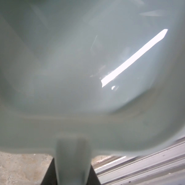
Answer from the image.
Query: What's the z-distance of the spot at pixel (38, 176) from the camera?
1. 121 millimetres
2. 65 millimetres
Result: 1. 121 millimetres
Query: What's the z-distance of the spot at pixel (4, 155) from the camera?
1. 64 millimetres
2. 94 millimetres
3. 137 millimetres
Result: 2. 94 millimetres
Query: What's the z-distance of the spot at pixel (44, 64) from the camera?
1. 64 millimetres
2. 32 millimetres
Result: 1. 64 millimetres
Query: What's the z-distance of the spot at pixel (44, 15) from the camera?
1. 37 millimetres
2. 80 millimetres
3. 55 millimetres
Result: 3. 55 millimetres
Query: What's the z-distance of the spot at pixel (180, 160) from the camera?
1. 241 millimetres
2. 140 millimetres
Result: 2. 140 millimetres
Query: What's the z-distance of the spot at pixel (176, 159) from the camera?
1. 139 millimetres
2. 74 millimetres
Result: 1. 139 millimetres
